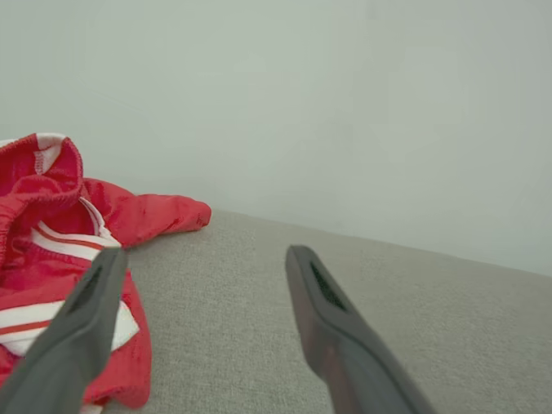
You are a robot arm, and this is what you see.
I want to know how far pixel (263, 401) is from the camera.

9 inches

Pixel (309, 34) is how far from the camera?

22 inches

Is pixel (356, 126) farther from the camera than pixel (481, 273)? Reply YES or NO.

YES

Along the viewing direction, how far away is pixel (403, 294)?

14 inches

From pixel (403, 294), how far is pixel (263, 401)?

7 inches

